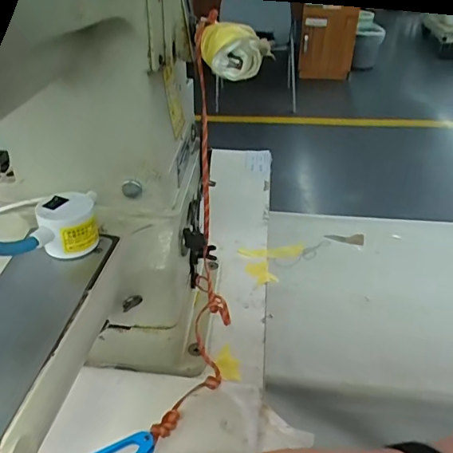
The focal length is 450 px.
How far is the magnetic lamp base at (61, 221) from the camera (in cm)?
29.8
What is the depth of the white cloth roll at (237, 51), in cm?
28.3
